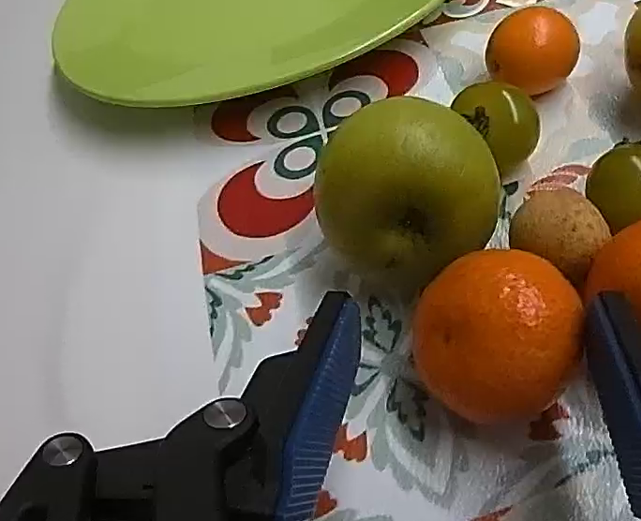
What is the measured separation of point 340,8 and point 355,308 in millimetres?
162

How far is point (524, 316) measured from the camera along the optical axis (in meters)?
0.114

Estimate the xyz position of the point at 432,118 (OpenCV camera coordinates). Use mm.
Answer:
(27, -35, 135)

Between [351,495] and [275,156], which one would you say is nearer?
[351,495]

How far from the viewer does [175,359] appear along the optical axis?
0.168 m

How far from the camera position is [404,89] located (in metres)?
0.208

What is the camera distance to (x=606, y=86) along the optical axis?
0.614 ft

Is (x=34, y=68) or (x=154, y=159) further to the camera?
(x=34, y=68)

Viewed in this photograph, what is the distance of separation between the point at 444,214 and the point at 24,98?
0.786 feet

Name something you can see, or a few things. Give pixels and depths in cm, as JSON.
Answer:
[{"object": "green apple", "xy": [407, 183], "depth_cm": 13.1}, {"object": "bench", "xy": [11, 290], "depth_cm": 19.8}]

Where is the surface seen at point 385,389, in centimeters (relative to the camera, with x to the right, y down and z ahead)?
(1.6, 3.4, 15.0)

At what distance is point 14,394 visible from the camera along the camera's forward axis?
0.570 feet

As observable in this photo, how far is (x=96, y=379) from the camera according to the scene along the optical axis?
0.171 m

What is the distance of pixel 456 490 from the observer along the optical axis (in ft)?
0.430

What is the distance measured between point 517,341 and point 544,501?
0.148 ft

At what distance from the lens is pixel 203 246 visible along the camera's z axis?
18.9 cm

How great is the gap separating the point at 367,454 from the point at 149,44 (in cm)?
20.4

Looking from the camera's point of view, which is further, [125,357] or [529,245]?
[125,357]
